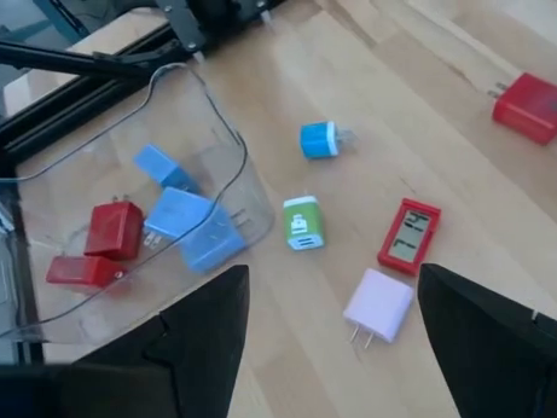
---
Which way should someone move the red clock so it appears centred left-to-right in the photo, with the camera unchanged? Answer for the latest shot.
Left.
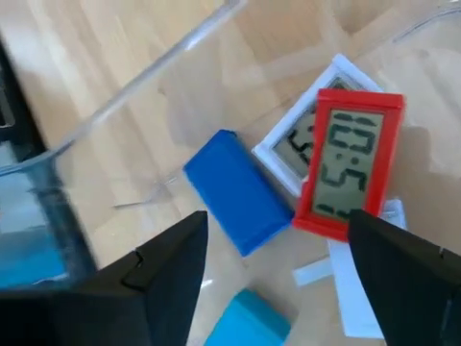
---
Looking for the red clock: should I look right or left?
Right.
